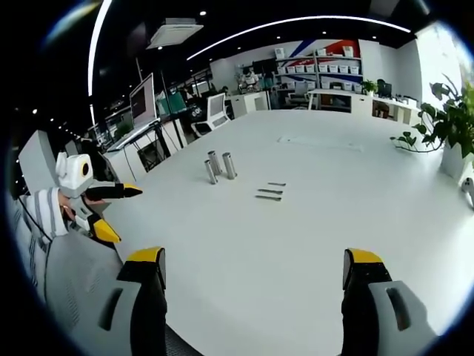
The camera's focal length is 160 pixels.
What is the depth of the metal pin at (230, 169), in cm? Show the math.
True size: about 6.7 cm
Opposite edges: (226, 153), (233, 179)
Size in the image = sqrt((233 - 226)^2 + (179 - 153)^2) = 27 px
Depth = focal length * true size / size in the image = 160 * 6.7 / 27 = 39.7 cm
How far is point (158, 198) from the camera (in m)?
0.385
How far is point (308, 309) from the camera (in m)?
0.126
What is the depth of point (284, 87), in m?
5.088
